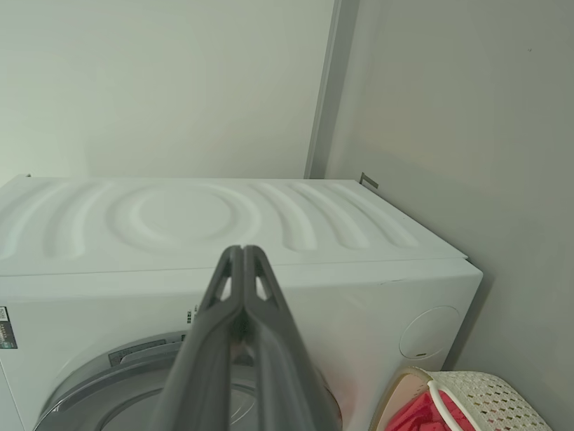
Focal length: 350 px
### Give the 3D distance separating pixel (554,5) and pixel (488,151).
13.6 cm

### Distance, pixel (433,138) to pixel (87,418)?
49.6 cm

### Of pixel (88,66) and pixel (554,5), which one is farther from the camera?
pixel (88,66)

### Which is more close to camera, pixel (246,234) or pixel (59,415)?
pixel (59,415)

